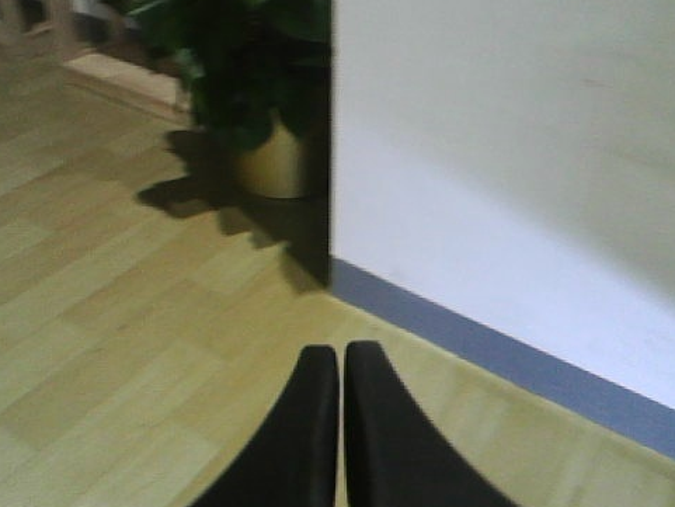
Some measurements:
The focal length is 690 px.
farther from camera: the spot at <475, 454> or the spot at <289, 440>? The spot at <475, 454>
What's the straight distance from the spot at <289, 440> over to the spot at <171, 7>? Roughly 4.7 ft
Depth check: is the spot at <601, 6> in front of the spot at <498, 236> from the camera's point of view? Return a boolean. True
